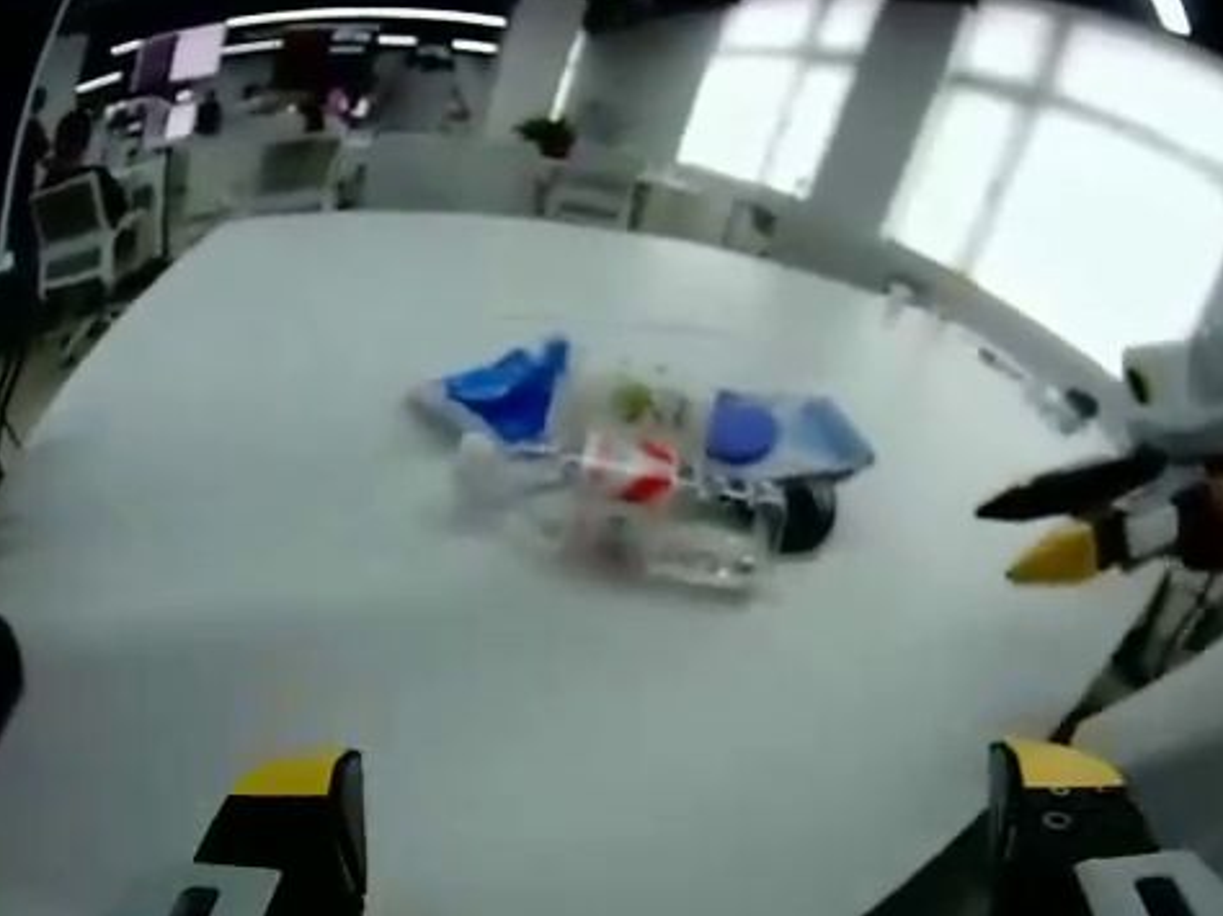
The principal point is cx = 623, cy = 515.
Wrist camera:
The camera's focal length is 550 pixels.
**What is the position of the bottle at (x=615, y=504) in centimetres, measured from the camera along the axes x right, y down, z forward?**
(-2.2, -0.8, 26.7)

**quick one: x, y, z of the blue lid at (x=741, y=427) from the camera in centimetres? axes x right, y down, z forward.**
(5.7, -6.7, 38.2)

